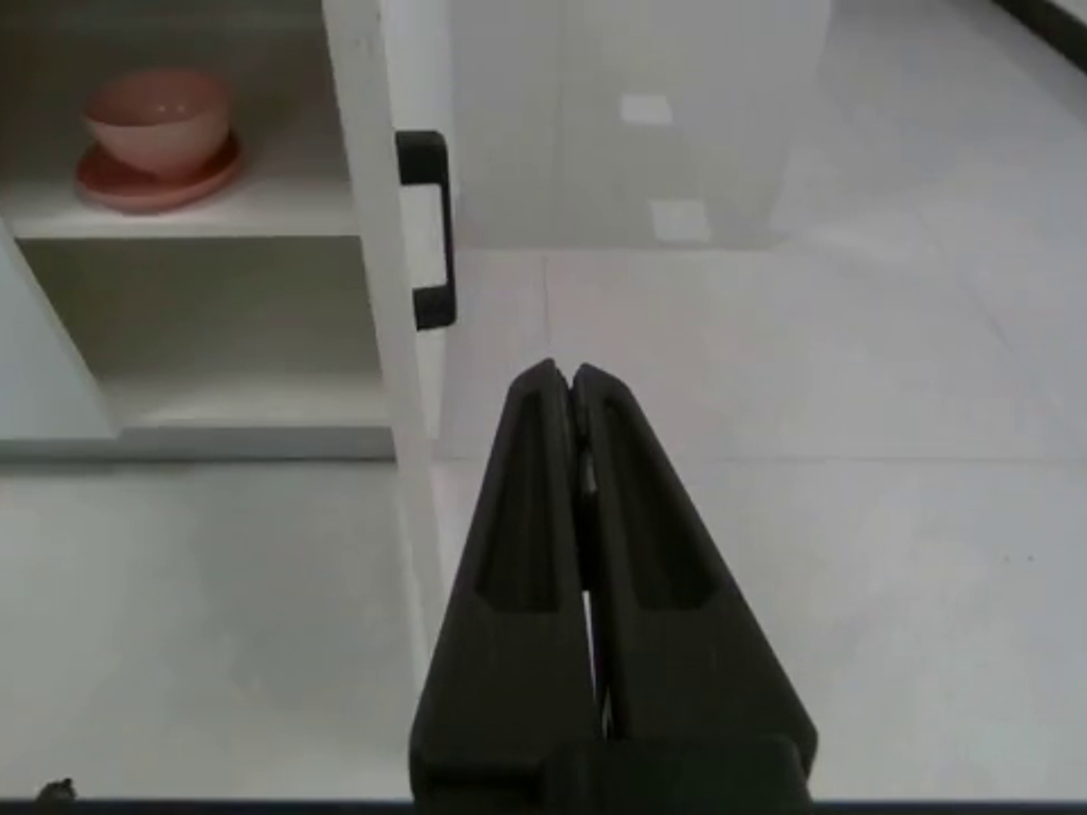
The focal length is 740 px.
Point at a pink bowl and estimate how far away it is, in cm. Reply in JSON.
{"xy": [155, 114], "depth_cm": 78.1}
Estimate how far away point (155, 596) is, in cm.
88.7
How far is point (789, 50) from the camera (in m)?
1.148
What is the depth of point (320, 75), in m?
0.908
